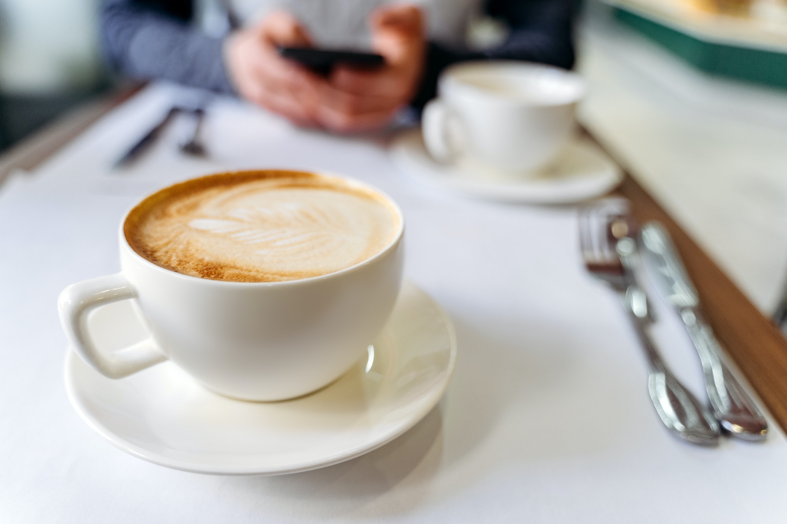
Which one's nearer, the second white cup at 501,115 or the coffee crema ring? The coffee crema ring.
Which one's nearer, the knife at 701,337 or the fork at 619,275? The knife.
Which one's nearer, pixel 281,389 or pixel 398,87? Pixel 281,389.
